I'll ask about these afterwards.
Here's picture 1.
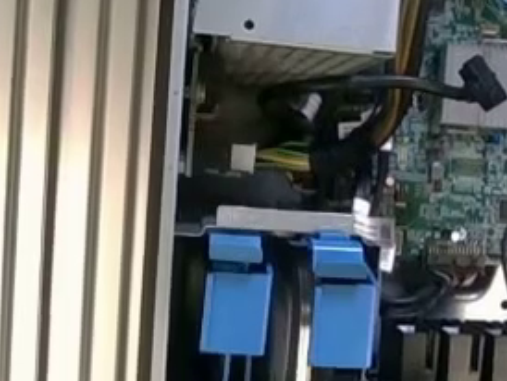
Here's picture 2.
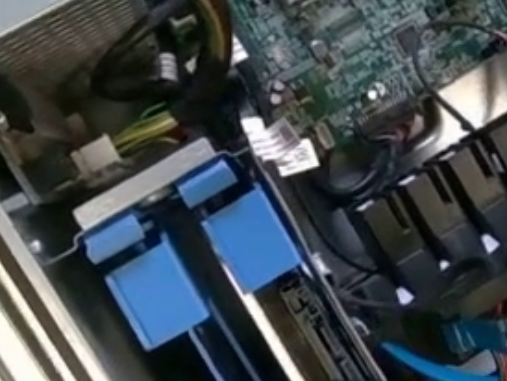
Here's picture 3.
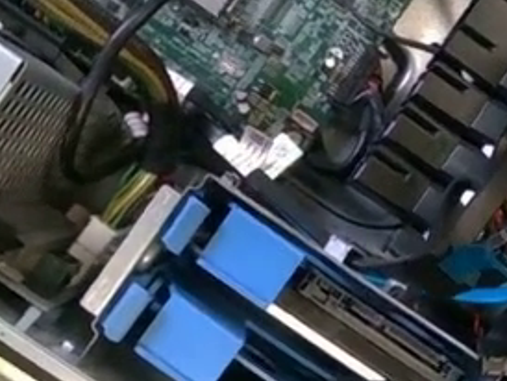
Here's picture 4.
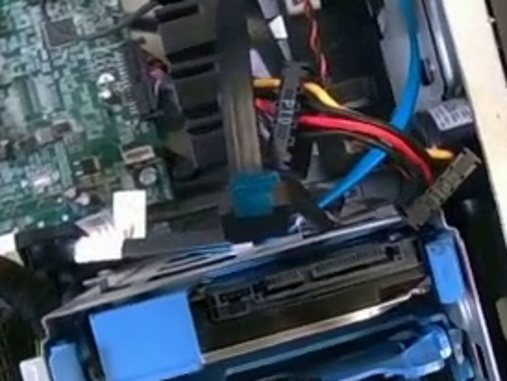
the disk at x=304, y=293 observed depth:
20.2 centimetres
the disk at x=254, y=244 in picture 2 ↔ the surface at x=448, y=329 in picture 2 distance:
10.3 centimetres
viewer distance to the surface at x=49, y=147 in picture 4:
33.9 centimetres
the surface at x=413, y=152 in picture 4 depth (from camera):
16.9 centimetres
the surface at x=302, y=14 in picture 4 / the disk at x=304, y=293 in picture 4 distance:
9.9 centimetres
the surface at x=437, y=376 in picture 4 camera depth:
23.4 centimetres
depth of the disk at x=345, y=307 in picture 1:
23.6 centimetres
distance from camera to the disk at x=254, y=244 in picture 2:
22.1 centimetres
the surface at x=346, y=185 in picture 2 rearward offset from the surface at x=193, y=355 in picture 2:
10.2 centimetres
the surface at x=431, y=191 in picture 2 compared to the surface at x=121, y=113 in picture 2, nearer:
the surface at x=431, y=191 in picture 2
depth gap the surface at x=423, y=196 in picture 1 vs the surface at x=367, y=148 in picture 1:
7.7 centimetres
